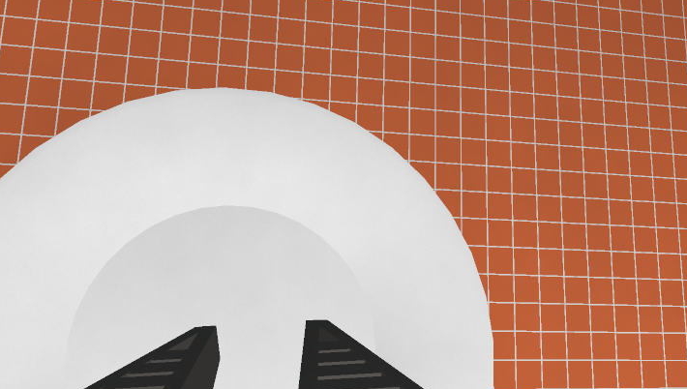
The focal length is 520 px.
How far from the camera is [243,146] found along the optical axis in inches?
7.51

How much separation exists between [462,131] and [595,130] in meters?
0.062

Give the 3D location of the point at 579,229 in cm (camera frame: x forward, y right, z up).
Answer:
(22.1, 10.0, -1.5)

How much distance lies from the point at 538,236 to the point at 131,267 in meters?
0.160

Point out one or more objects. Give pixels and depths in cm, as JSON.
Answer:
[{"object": "plate", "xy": [205, 250], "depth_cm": 19.1}]

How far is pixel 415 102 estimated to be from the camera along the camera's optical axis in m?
0.217

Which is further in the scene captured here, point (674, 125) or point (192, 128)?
point (674, 125)

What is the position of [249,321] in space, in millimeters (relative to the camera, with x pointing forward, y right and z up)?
(190, -34, -46)

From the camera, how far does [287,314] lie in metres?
0.192

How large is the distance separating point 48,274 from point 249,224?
0.224 feet

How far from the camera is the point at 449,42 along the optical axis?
224mm

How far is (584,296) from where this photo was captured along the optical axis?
0.217 metres

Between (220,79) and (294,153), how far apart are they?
0.145ft

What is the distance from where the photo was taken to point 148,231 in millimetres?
189

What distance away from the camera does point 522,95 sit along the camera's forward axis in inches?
8.90

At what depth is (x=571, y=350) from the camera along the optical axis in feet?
0.698
